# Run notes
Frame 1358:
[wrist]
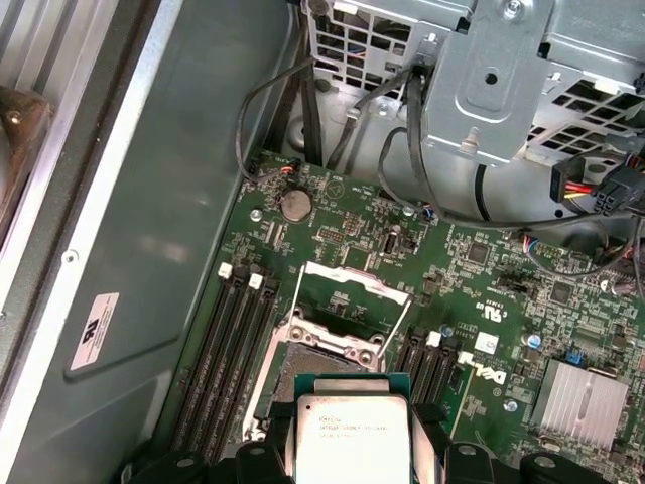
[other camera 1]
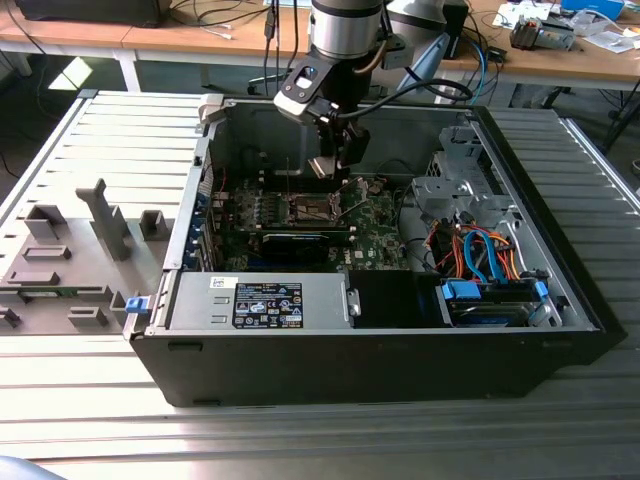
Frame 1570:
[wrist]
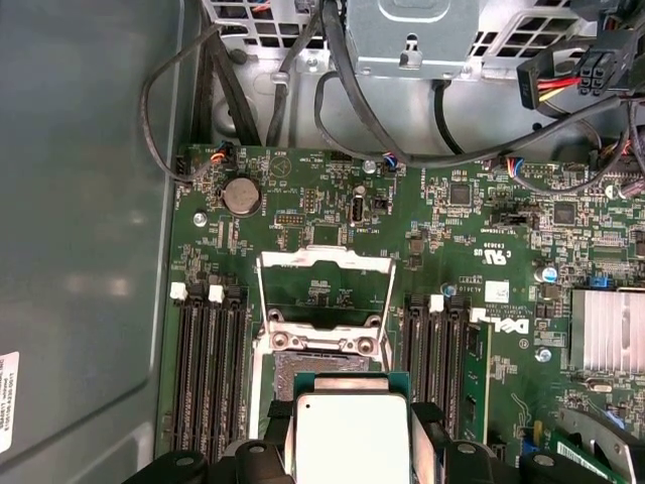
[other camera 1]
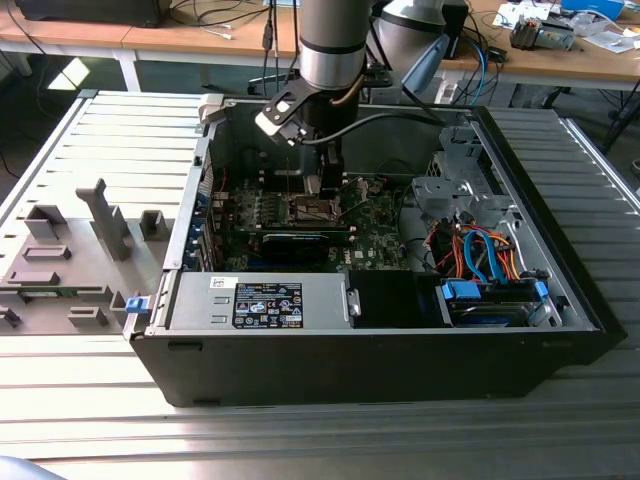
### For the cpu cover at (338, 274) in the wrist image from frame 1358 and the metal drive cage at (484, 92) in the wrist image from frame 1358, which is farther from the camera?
cpu cover

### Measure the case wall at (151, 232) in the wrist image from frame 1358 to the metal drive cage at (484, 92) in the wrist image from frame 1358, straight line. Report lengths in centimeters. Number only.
16.4

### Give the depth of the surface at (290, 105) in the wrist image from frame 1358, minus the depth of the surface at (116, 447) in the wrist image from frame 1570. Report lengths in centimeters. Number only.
9.8

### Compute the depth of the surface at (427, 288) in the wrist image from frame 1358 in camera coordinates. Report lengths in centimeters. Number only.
25.9

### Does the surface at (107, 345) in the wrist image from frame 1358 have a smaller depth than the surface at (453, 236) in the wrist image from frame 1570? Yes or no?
yes

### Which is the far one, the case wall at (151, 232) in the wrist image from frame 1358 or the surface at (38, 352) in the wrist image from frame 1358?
case wall at (151, 232) in the wrist image from frame 1358

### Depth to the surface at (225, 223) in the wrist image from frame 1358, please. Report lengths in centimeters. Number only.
26.7

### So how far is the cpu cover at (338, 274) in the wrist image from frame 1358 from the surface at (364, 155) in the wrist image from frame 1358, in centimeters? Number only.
8.8

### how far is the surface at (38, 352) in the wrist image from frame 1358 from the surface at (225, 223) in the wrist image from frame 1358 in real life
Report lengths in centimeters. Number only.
15.9

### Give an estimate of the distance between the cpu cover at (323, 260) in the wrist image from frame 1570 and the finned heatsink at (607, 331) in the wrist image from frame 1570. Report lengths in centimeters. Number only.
15.5

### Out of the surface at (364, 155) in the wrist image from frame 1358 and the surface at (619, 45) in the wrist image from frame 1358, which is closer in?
surface at (619, 45) in the wrist image from frame 1358

